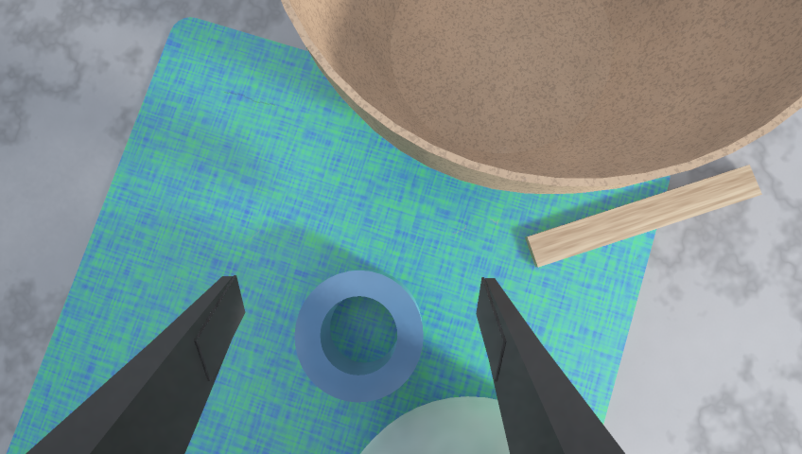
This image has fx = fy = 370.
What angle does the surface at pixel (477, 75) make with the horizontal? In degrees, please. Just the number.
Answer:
0
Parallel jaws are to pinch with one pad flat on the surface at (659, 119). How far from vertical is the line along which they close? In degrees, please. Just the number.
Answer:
65
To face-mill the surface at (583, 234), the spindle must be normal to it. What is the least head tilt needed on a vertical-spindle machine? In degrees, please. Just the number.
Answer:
0
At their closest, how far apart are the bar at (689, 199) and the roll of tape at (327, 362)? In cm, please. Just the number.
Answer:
6
